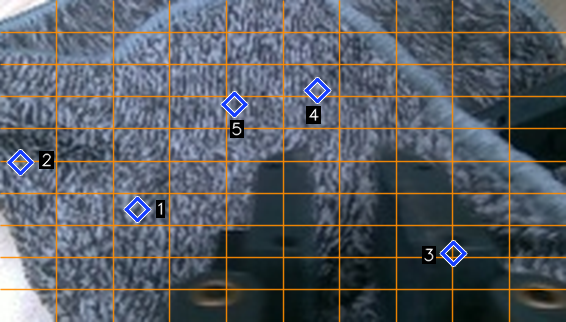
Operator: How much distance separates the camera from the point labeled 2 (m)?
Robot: 0.137 meters
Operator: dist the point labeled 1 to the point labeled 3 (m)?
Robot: 0.076 meters
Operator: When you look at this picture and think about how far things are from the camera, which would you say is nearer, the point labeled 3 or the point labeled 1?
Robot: the point labeled 3
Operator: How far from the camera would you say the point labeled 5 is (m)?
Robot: 0.154 meters
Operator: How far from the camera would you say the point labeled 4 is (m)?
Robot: 0.155 meters
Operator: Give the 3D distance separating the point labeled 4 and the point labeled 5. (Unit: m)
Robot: 0.022 meters
